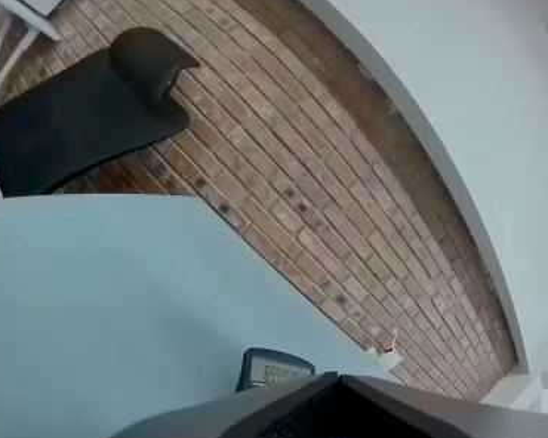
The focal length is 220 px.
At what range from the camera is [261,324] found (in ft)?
1.230

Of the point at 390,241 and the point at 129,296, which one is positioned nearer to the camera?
the point at 129,296

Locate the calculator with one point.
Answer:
(274, 370)

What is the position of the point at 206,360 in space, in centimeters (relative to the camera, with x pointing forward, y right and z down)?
(22.0, -8.2, 15.0)

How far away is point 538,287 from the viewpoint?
1.904 ft

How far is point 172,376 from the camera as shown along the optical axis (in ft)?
0.561

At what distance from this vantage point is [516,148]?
55.5 cm

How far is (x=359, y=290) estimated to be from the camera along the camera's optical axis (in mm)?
749

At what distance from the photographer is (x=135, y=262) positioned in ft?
0.878

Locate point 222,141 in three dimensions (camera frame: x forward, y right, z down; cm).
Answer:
(72.4, -16.2, -24.3)

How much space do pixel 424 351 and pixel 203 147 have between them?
1.240 metres

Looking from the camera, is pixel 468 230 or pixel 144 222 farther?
pixel 468 230

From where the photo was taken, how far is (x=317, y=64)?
0.707 meters

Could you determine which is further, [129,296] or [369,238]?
[369,238]

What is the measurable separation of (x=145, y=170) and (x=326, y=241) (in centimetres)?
63.6

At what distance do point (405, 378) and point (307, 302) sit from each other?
27.45 inches

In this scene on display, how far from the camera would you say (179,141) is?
2.377 feet

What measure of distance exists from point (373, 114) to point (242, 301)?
0.722 meters
